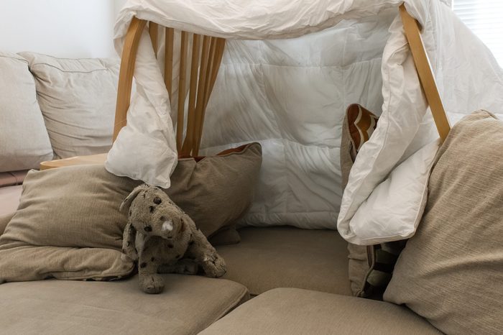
1. Width of the plush toy at x=164, y=240 please.
[1] 27 cm
[2] 17 cm
2
2. Give me a length estimate for the square throw pillow at x=359, y=256.
[1] 22 cm
[2] 48 cm
[3] 15 cm
[4] 32 cm
2
3. Tell me how far it is between the large beige pillow at x=76, y=101 and the plush toy at x=164, y=240.
[1] 56 cm
[2] 115 cm
[3] 236 cm
[4] 482 cm
2
4. Tell me: the square throw pillow at x=359, y=256 or the large beige pillow at x=76, y=101, which is nearer the camera?
[1] the large beige pillow
[2] the square throw pillow
2
